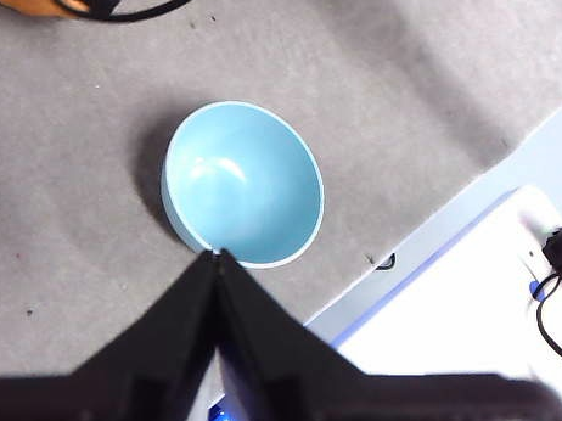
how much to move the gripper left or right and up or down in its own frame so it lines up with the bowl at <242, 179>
2.1 centimetres to the right, 9.7 centimetres down
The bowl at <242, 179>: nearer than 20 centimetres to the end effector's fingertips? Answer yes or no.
no
